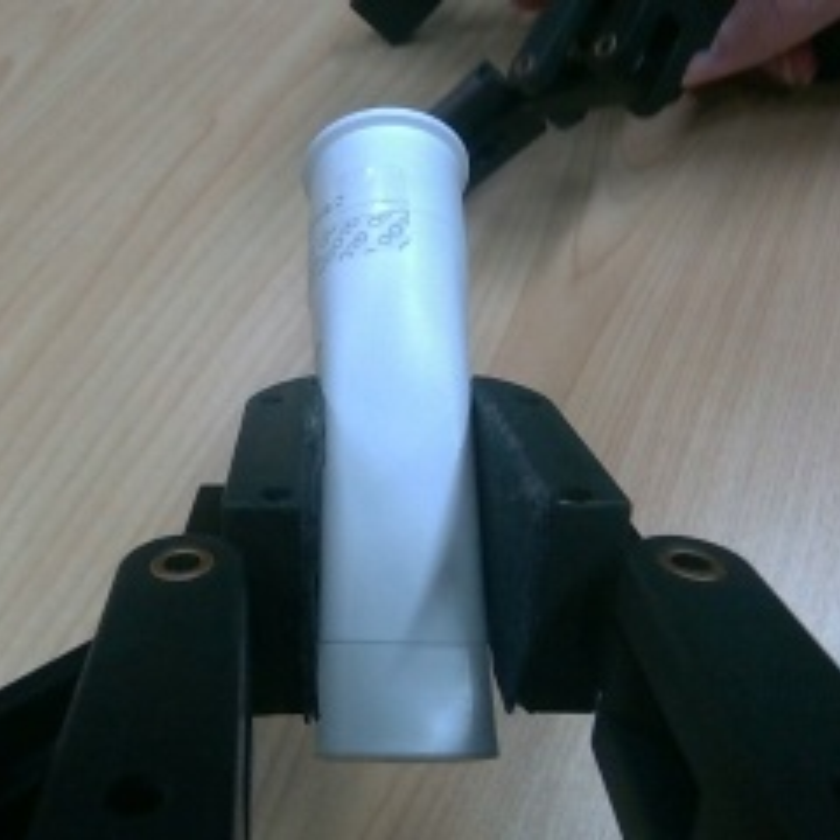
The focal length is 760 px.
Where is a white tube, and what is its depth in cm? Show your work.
Location: (393, 435)
Edge pixels: (328, 438), (472, 431)
Size in pixels = √((472 − 328)² + (438 − 431)²) = 144 px
True size ≈ 1.9 cm
Distance = focal length × true size / size in pixels = 760 × 1.9 / 144 = 10.0 cm
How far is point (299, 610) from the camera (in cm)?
8.0
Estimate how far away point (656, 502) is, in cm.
16.5
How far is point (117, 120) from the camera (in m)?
0.255
